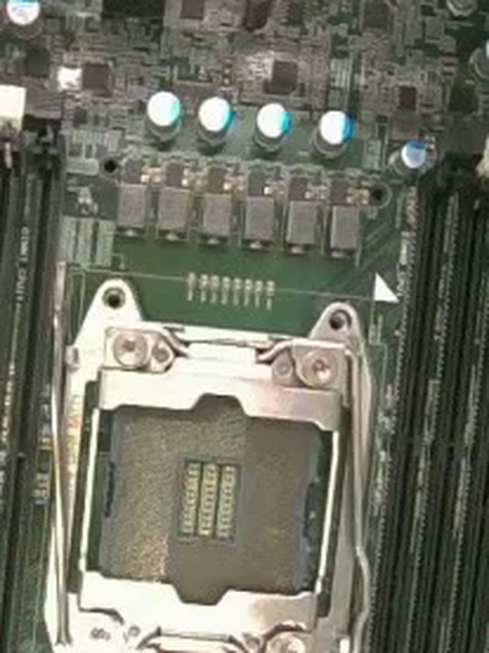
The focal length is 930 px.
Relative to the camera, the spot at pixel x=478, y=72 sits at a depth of 252 millimeters.
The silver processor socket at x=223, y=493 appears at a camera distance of 228 millimeters.
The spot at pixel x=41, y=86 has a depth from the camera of 238 millimeters.
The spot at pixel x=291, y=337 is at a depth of 234 millimeters.
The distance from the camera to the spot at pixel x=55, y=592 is 221 millimeters.
